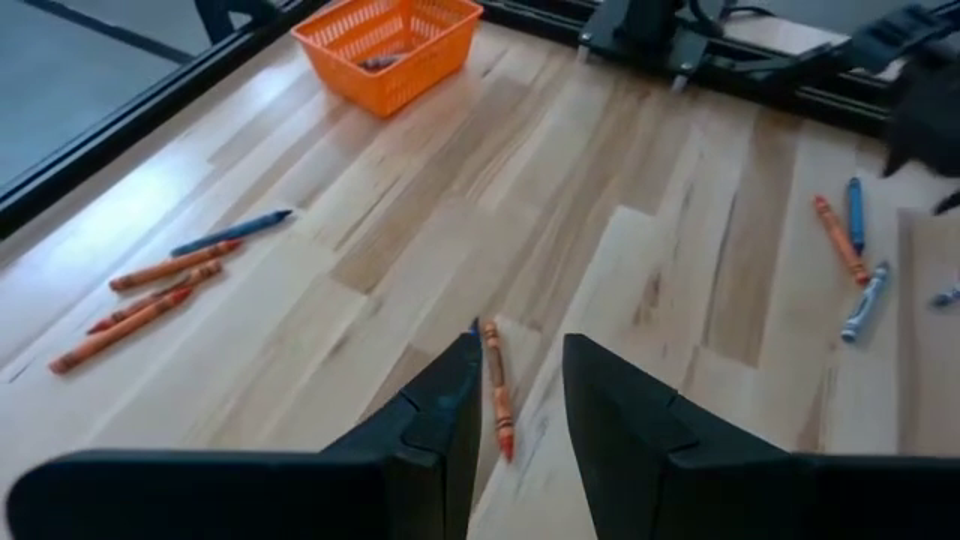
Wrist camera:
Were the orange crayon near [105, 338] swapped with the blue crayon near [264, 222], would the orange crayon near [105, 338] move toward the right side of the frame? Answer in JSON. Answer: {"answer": "yes"}
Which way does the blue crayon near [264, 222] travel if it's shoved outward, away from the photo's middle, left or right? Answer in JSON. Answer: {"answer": "left"}
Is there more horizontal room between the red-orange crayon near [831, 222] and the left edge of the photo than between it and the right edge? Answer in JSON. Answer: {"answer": "yes"}
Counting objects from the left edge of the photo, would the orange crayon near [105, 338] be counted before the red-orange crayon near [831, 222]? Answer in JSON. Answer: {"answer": "yes"}
